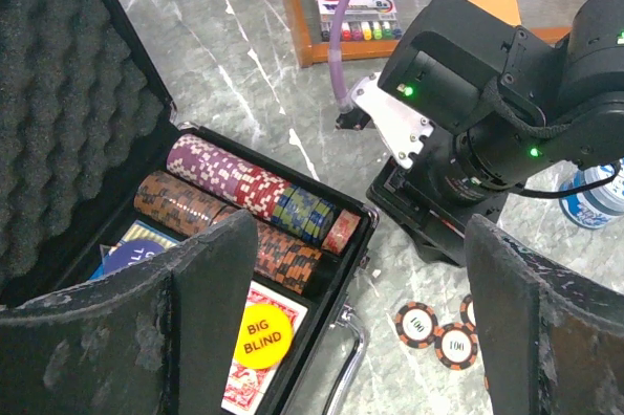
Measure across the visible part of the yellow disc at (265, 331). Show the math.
True size ≈ 4.7 cm
Endpoints: (257, 368), (272, 305)
Size in the image = √((272 − 257)² + (368 − 305)²) = 65 px
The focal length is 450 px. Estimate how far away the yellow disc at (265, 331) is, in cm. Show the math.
Distance = focal length × true size / size in the image = 450 × 4.7 / 65 = 32.5 cm
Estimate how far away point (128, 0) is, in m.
0.521
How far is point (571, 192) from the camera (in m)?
0.355
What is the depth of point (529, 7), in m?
0.632
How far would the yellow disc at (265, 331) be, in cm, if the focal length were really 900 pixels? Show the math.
Distance = focal length × true size / size in the image = 900 × 4.7 / 65 = 65.1 cm
